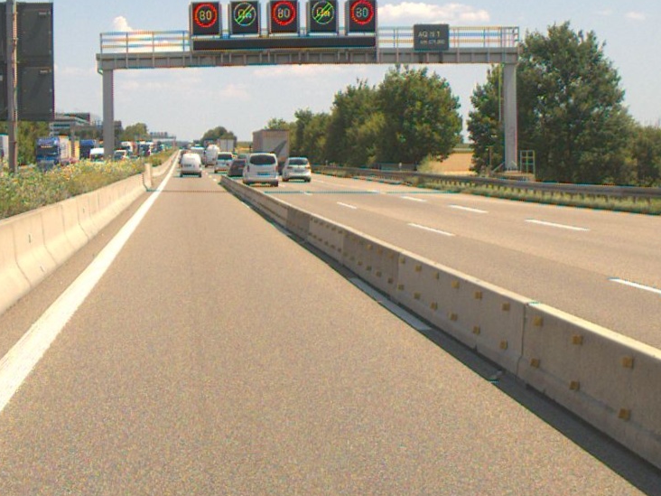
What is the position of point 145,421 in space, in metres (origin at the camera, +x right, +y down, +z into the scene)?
(-1.10, 0.98, 8.67)

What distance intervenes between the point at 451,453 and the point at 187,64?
6437 cm

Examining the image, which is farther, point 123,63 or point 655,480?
point 123,63

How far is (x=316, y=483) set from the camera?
7.05 metres

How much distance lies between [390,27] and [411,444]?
6432 cm

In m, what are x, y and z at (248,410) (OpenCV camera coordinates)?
(-0.52, 0.96, 9.16)

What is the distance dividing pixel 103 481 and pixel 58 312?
8042 millimetres

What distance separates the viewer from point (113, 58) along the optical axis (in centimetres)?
7065

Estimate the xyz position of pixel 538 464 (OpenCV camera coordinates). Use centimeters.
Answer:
(106, 105, 763)

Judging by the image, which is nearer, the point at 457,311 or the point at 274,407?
the point at 274,407

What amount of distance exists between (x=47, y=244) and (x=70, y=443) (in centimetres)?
1312

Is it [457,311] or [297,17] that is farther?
[297,17]

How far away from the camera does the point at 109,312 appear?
14942 millimetres

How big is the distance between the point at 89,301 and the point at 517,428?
8334 millimetres

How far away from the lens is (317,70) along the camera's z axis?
234 ft

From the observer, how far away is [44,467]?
7.34 meters

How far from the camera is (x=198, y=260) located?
2307cm

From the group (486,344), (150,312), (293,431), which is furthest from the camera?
(150,312)

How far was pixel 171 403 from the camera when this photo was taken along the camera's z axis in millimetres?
9406

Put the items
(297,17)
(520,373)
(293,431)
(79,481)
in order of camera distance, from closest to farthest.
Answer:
1. (79,481)
2. (293,431)
3. (520,373)
4. (297,17)

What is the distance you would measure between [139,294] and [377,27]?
57988 mm

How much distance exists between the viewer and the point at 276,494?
691 cm

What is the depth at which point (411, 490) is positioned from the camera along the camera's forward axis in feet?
23.1
